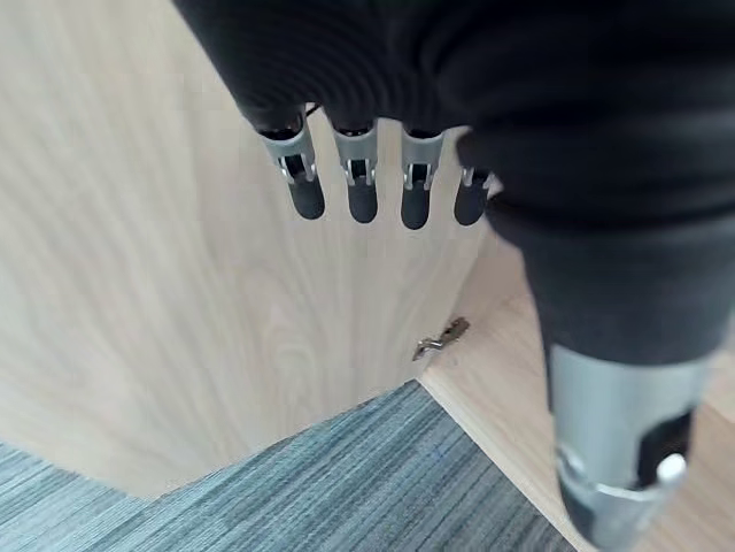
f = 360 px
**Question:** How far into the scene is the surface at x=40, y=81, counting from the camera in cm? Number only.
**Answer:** 11.7

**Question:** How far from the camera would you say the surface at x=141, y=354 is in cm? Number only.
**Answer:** 23.9

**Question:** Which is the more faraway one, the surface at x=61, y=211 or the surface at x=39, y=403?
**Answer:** surface at x=39, y=403

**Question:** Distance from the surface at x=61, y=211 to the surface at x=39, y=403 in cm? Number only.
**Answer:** 14.9

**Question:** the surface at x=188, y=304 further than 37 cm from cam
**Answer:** No

